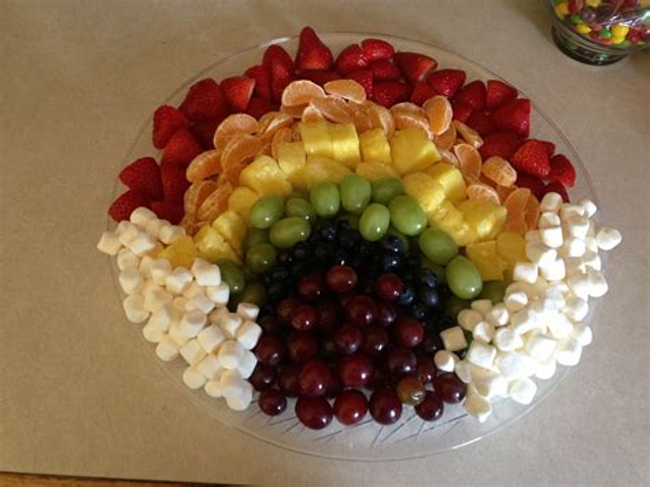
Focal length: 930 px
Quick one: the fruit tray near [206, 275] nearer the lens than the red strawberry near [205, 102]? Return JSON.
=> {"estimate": true}
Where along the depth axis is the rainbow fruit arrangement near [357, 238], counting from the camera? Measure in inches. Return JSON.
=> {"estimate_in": 22.9}
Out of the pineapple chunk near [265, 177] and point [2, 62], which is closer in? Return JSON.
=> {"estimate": "pineapple chunk near [265, 177]"}
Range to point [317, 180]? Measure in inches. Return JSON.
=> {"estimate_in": 23.9}
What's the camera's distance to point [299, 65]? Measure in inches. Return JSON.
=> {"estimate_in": 27.0}
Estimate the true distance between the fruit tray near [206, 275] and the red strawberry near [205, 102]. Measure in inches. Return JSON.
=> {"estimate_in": 6.1}
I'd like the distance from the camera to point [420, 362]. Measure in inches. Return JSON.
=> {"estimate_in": 22.0}
